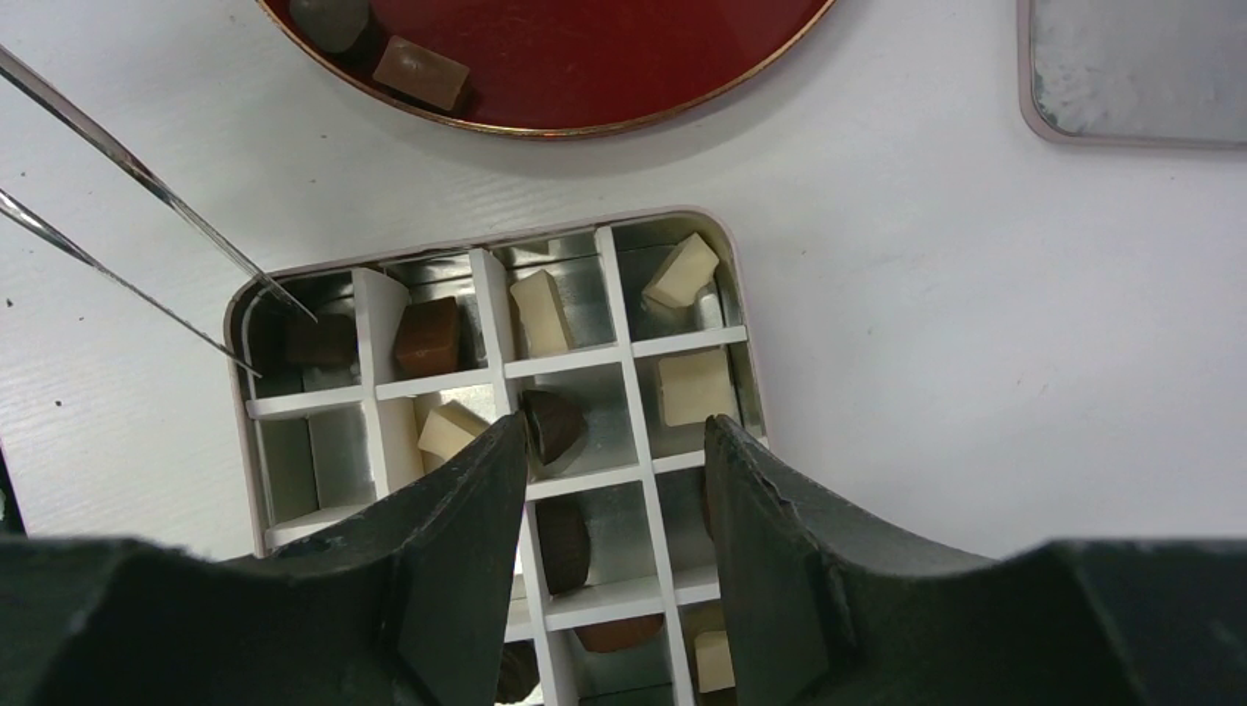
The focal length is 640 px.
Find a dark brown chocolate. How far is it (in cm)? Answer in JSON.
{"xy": [427, 339], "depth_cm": 24.0}
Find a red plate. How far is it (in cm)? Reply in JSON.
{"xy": [590, 66], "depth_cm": 28.0}
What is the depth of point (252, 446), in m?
0.218
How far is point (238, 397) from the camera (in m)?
0.217
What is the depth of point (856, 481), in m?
0.272
